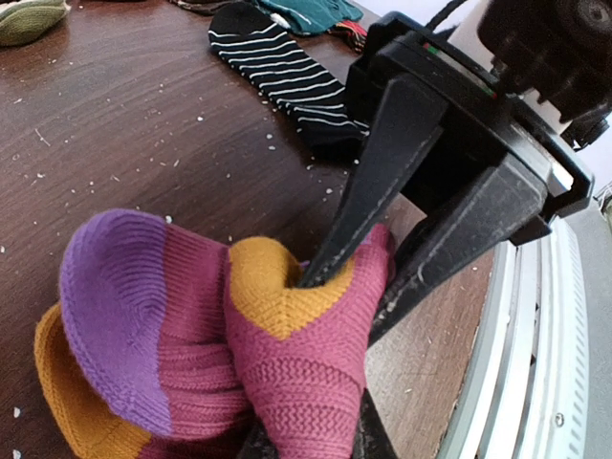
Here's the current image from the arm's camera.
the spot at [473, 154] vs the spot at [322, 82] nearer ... The spot at [473, 154].
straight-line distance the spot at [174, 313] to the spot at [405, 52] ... 11.2 cm.
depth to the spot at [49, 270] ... 9.2 cm.
